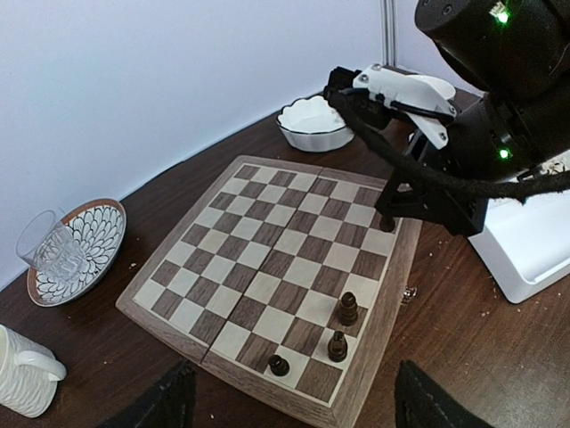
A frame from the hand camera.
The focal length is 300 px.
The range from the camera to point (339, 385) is 22 cm.
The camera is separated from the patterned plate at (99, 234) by 42 cm.
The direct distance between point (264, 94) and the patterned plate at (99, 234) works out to 42 cm.
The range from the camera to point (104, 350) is 29 cm.
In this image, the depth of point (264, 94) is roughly 59 cm.
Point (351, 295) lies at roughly 23 cm from the camera.
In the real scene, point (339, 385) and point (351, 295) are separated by 8 cm, point to point.
